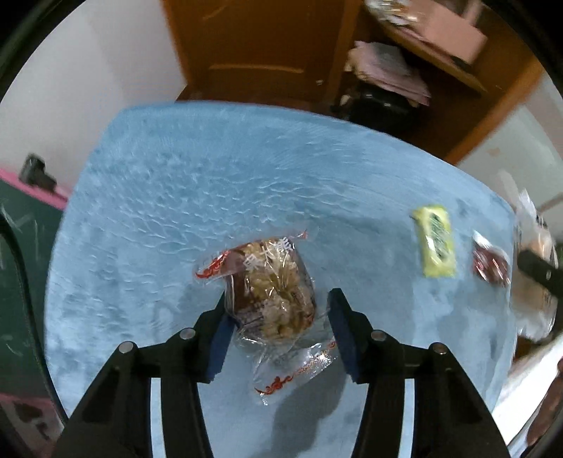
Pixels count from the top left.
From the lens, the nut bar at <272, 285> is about 3.6 in away.
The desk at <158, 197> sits 6.7 in from the camera.
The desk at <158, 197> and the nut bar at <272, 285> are 5.7 in apart.
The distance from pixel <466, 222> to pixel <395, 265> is 4.8 in.
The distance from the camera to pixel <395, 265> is 6.4 in.
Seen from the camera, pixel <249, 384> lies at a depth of 5.3 in.
